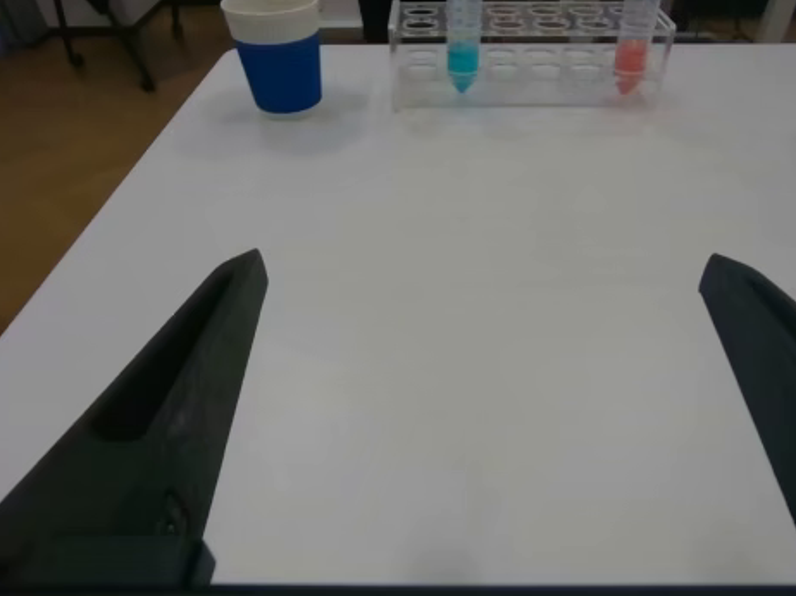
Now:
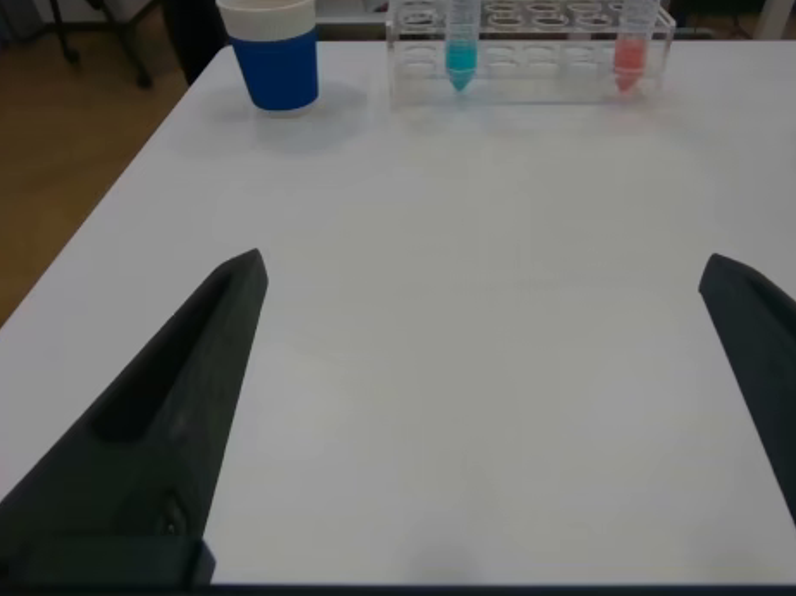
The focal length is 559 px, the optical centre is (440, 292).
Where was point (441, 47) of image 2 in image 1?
[443, 50]
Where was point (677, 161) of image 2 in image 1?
[678, 163]
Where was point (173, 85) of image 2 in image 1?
[177, 88]
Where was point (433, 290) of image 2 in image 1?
[434, 291]
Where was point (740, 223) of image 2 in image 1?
[739, 224]
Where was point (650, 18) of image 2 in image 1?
[650, 21]
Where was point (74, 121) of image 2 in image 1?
[78, 124]
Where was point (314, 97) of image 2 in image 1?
[317, 99]
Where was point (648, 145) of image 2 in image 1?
[649, 147]
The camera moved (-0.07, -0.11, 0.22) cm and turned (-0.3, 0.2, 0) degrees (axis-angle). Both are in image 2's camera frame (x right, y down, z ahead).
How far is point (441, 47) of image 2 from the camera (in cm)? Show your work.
In image 1: (443, 50)
Lens distortion: small
Without the rotation = (443, 50) rotated by (0.3, -0.2, 0) degrees = (441, 47)
Parallax in x = 441 - 441 = 0 px, too small to triangulate
Depth ≈ 50.3 cm
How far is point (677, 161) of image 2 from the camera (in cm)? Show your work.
In image 1: (678, 163)
Lens distortion: small
Without the rotation = (678, 163) rotated by (0.3, -0.2, 0) degrees = (676, 160)
Parallax in x = 676 - 677 = -1 px, too small to triangulate
Depth ≈ 43.5 cm
